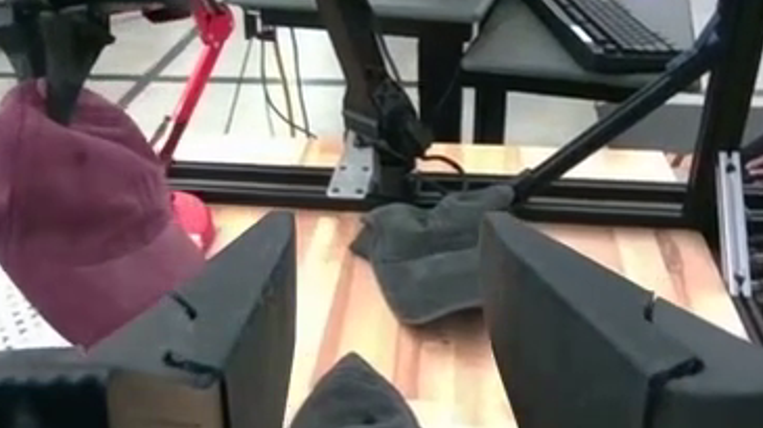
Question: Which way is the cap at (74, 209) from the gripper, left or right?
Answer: Left

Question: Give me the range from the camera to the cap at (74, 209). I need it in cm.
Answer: Roughly 44.2 centimeters

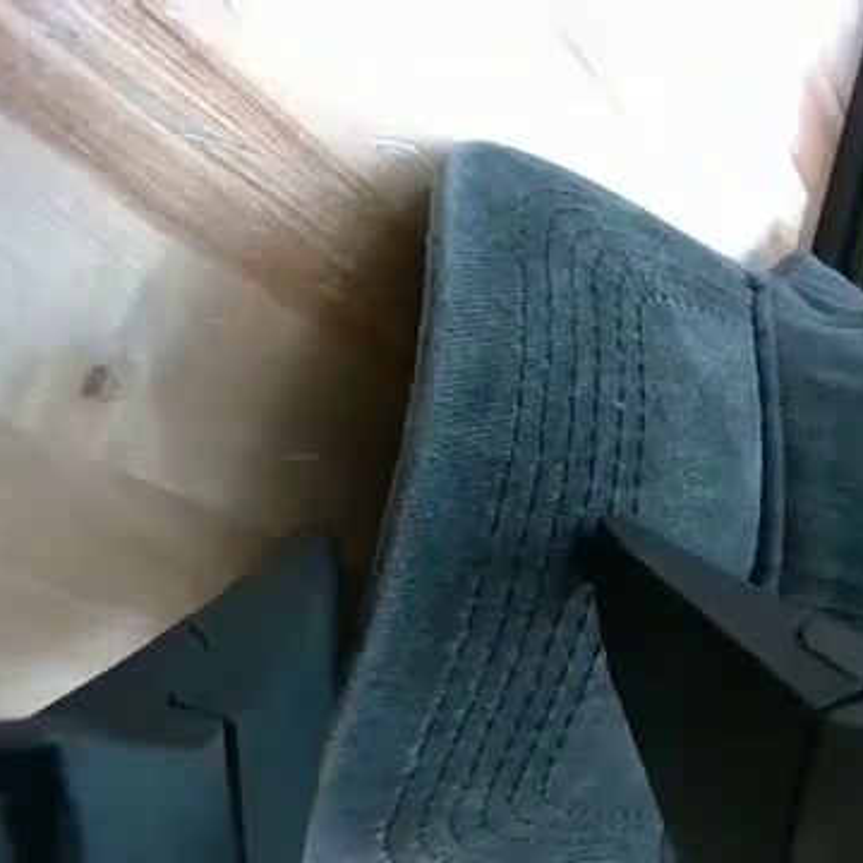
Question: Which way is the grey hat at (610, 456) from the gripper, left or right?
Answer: Right

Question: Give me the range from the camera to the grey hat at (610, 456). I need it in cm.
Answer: Roughly 11.1 centimeters

